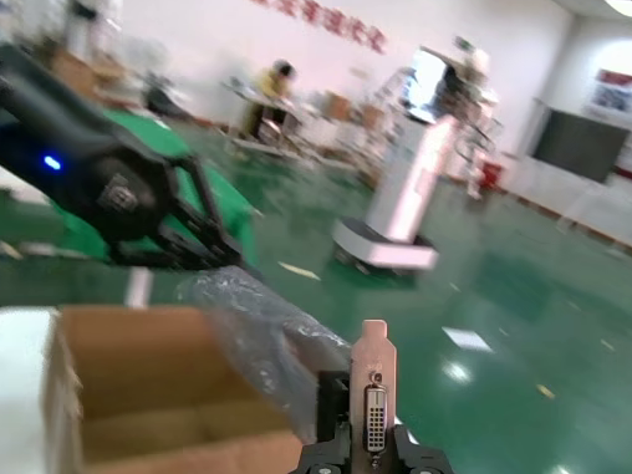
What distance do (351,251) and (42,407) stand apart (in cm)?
287.3

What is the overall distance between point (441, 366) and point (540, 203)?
590.3cm

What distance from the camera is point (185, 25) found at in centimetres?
584.5

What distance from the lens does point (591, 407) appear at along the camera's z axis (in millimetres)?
2526

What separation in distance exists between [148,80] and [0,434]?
5561 millimetres

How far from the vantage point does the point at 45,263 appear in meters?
2.406

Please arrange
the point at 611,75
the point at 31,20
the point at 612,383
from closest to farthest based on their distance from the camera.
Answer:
the point at 612,383, the point at 31,20, the point at 611,75

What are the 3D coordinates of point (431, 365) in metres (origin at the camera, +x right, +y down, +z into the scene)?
(0.607, 0.676, 2.512)

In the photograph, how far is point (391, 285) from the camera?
134.30 inches

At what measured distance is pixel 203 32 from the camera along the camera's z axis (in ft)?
19.484

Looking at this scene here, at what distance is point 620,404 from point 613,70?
20.278 ft

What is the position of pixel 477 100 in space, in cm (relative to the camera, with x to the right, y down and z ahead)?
(107.6, -91.2, 322.7)

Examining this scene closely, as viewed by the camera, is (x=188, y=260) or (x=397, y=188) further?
(x=397, y=188)

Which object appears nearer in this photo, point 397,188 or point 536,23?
point 397,188

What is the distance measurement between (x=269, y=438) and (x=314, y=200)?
14.904 feet

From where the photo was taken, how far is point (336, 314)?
2.768 m

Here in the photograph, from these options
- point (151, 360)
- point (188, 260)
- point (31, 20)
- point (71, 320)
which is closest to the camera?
point (188, 260)

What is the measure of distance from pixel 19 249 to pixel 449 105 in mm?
2746

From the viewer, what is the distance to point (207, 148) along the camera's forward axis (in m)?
5.730

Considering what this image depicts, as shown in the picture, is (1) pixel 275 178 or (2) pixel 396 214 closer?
(2) pixel 396 214

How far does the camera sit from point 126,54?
5.704 metres

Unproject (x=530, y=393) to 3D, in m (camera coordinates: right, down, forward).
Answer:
(1.146, 0.837, 2.497)

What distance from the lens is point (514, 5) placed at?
7297mm
